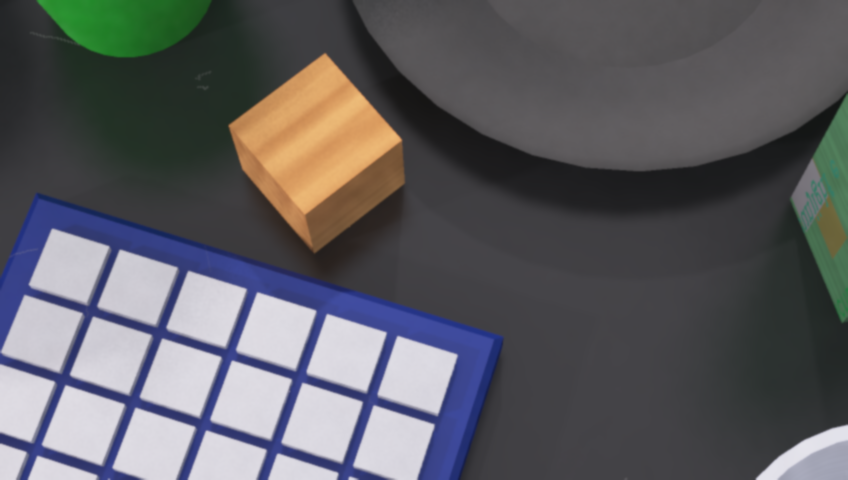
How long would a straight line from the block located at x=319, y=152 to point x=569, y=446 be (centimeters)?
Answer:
About 10.0 cm.
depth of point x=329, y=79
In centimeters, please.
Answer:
About 45.1 cm.
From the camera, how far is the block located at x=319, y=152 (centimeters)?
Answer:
About 44.4 cm.
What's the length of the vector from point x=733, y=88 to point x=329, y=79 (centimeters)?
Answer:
About 11.0 cm.
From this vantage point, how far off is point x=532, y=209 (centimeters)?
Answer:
About 47.2 cm.
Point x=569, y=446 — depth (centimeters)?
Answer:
About 45.1 cm.
